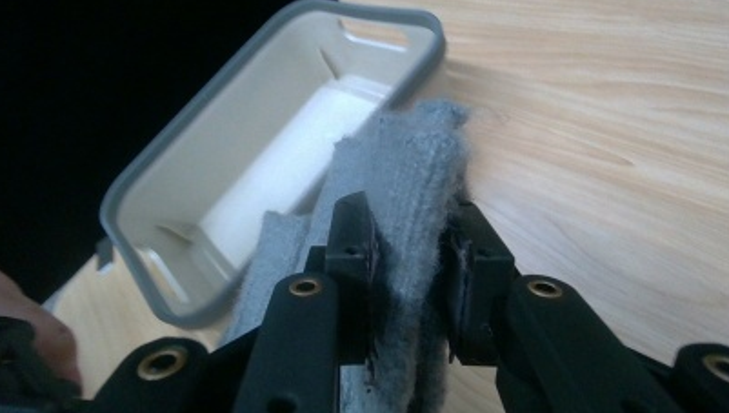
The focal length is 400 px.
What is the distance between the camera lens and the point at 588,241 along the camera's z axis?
0.788 feet

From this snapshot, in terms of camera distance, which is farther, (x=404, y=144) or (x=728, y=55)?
(x=728, y=55)

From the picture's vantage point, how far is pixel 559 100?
301 millimetres

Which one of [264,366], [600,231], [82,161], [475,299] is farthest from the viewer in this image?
[82,161]

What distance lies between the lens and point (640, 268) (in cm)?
22.1

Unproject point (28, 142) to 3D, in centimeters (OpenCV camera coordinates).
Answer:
(-69.6, -13.2, 81.0)

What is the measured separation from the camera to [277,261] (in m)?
0.164

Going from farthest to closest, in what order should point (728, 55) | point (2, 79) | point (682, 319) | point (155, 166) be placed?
point (2, 79) → point (155, 166) → point (728, 55) → point (682, 319)

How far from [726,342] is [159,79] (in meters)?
1.039

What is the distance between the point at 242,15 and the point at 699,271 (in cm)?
102.8

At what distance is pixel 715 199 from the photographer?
0.223 meters

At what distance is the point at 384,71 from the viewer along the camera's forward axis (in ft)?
1.203

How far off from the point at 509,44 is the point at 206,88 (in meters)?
0.278

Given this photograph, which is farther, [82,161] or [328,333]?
[82,161]

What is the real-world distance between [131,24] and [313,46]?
65.7 cm

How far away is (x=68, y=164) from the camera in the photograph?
0.874m

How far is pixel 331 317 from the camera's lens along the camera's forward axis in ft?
0.211

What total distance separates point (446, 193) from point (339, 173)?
0.082 m

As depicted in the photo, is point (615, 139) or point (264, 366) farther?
point (615, 139)

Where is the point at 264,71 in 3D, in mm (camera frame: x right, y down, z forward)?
(-97, -130, 382)

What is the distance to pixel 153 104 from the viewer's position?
36.67 inches

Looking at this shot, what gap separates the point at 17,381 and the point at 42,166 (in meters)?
0.997

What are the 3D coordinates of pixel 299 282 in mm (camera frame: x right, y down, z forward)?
(-12, 14, 74)
